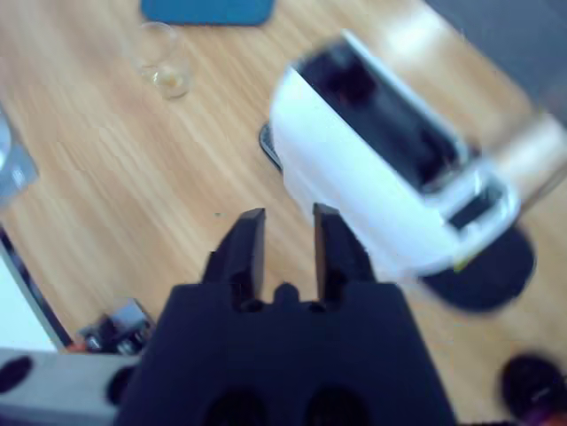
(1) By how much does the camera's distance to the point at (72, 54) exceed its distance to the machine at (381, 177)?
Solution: 10.2 inches
